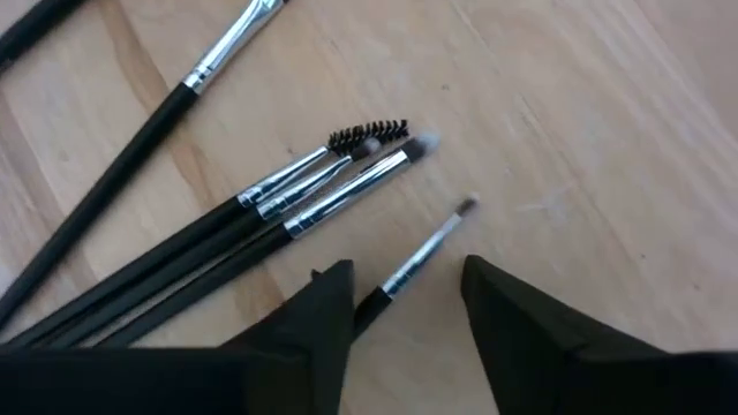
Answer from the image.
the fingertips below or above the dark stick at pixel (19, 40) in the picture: below
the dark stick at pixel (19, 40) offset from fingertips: left 12.5 centimeters, then up 6.5 centimeters, then forward 3.5 centimeters
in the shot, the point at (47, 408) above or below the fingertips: below
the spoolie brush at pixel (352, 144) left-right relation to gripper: left
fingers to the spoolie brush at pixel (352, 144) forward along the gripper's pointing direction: 1.6 centimeters
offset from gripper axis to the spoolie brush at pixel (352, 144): left 1.6 centimeters, then up 3.4 centimeters
